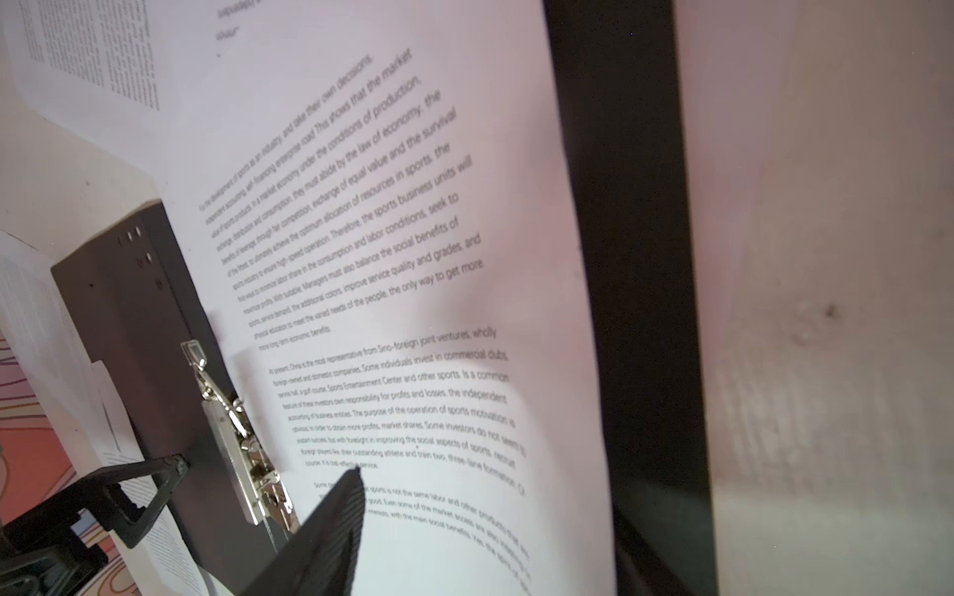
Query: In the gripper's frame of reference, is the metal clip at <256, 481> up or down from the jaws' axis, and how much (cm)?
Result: down by 8.8cm
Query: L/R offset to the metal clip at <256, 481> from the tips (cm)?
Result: left by 11.5cm
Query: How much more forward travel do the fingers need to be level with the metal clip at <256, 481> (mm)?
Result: approx. 67mm
